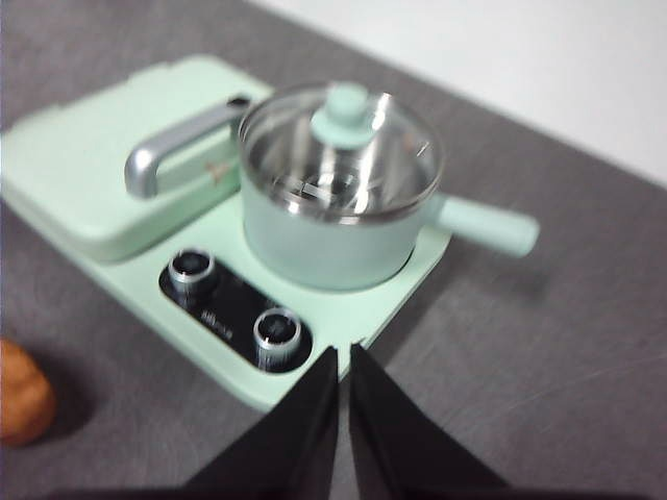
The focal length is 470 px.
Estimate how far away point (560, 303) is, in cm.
47.3
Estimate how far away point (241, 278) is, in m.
0.37
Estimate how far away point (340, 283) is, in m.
0.37
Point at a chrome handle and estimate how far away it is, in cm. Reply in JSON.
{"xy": [142, 164], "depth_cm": 35.4}
